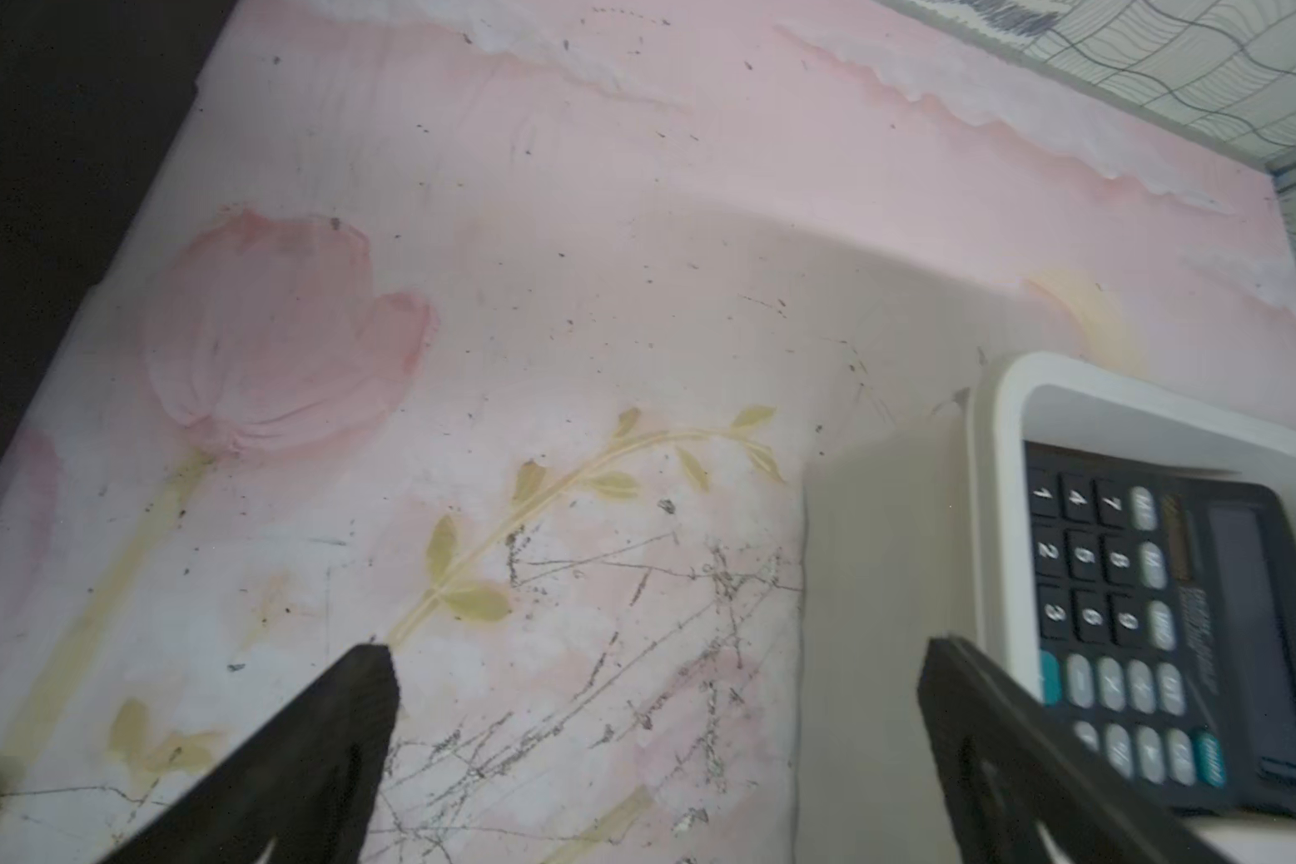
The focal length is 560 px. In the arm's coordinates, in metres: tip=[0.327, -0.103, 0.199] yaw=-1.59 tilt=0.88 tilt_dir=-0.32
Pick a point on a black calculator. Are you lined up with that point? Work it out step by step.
Black calculator: at (1177, 631)
Where the gripper would land if lowered vertically: (527, 615)
Error right in the image ≈ 0.253 m
Error up in the image ≈ -0.006 m
Image right, in the arm's axes = (cos(yaw), sin(yaw)) = (cos(-1.59), sin(-1.59)) = (-0.019, -1.000)
Image up, in the arm's axes = (-sin(yaw), cos(yaw)) = (1.000, -0.019)
Move = error right · image right + error up · image up = 0.253 · (-0.019, -1.000) + (-0.006) · (1.000, -0.019) = (-0.011, -0.253) m
Target = tip + move = (0.327, -0.103) + (-0.011, -0.253) = (0.316, -0.356) m
Distance to move = √((-0.011)² + (-0.253)²) = 0.253 m
Lined up (within 0.02 m)? 0.253 ≥ 0.02, so no
